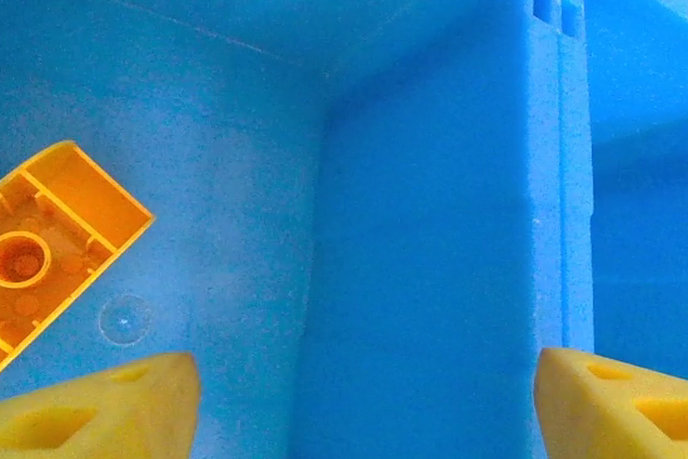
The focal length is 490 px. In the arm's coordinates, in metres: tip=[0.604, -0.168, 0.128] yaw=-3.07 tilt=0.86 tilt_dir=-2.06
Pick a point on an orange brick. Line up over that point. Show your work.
Orange brick: pixel (26, 262)
Where the gripper would land: (219, 351)
Error right in the picture ≈ -0.060 m
Error up in the picture ≈ 0.025 m
Picture right, in the arm's axes = (cos(yaw), sin(yaw)) = (cos(-3.07), sin(-3.07)) = (-0.997, -0.072)
Picture up, in the arm's axes = (-sin(yaw), cos(yaw)) = (0.072, -0.997)
Move = error right * picture right + error up * picture up = -0.060 * (-0.997, -0.072) + 0.025 * (0.072, -0.997) = (0.062, -0.021) m
Goal = tip + move = (0.604, -0.168) + (0.062, -0.021) = (0.666, -0.189) m
Length of the move = sqrt(0.062^2 + (-0.021)^2) = 0.065 m
Already lined up (within 0.02 m)? 0.065 >= 0.02, so no
